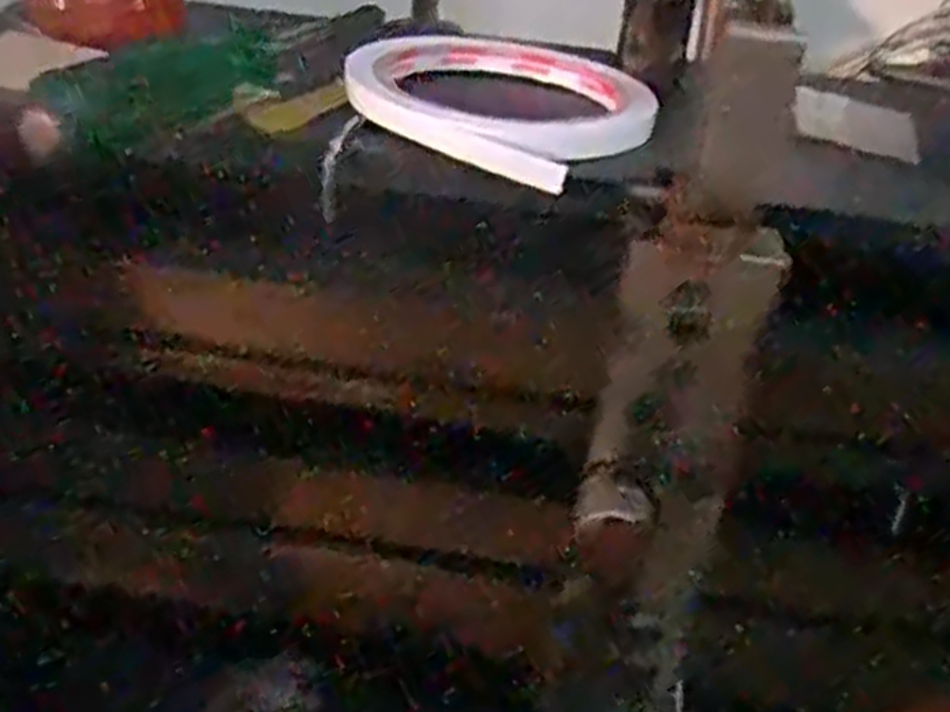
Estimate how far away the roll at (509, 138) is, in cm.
31.9
